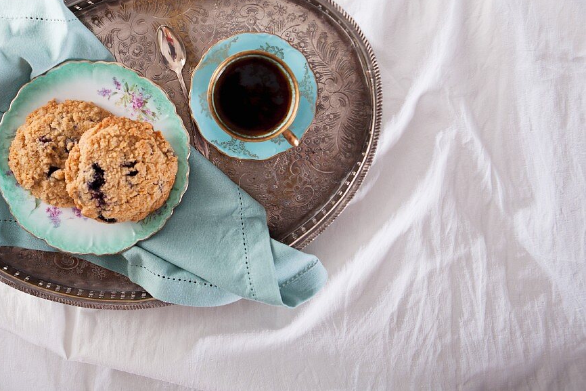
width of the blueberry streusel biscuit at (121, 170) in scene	0.101 metres
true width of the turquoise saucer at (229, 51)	0.125 metres
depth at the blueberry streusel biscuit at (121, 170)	0.543 metres
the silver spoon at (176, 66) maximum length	0.138 metres
